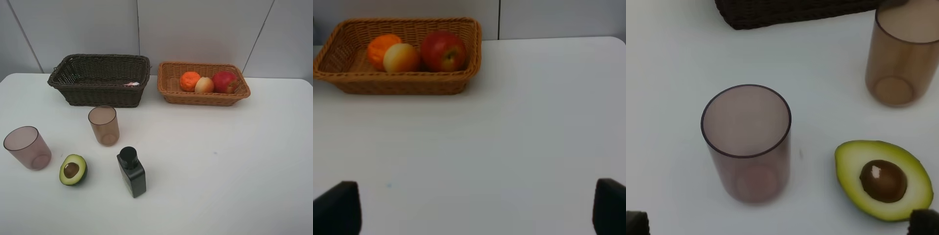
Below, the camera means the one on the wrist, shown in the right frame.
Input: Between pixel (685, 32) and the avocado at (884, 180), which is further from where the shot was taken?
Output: Pixel (685, 32).
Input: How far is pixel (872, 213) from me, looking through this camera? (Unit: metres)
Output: 0.346 metres.
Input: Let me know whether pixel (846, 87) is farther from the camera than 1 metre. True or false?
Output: False.
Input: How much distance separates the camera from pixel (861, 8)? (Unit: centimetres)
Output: 52.7 centimetres.
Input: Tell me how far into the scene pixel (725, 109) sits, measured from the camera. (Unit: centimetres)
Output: 34.4 centimetres.
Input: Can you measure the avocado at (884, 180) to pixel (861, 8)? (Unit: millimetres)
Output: 265 millimetres.
